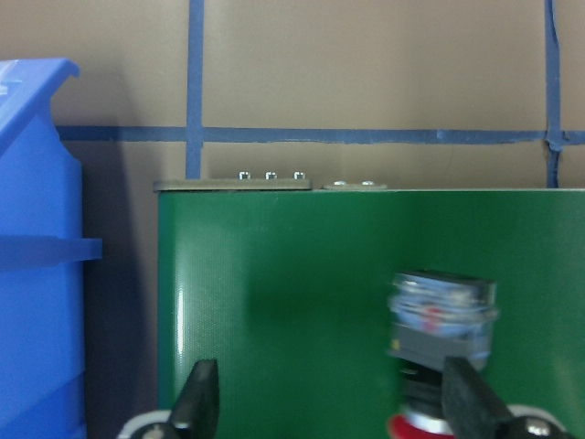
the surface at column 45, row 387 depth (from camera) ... 21.6 centimetres
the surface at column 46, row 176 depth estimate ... 22.4 centimetres
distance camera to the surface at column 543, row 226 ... 21.4 centimetres
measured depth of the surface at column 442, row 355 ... 19.7 centimetres
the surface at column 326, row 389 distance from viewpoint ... 20.7 centimetres
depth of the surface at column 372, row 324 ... 20.9 centimetres
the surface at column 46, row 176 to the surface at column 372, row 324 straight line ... 18.6 centimetres
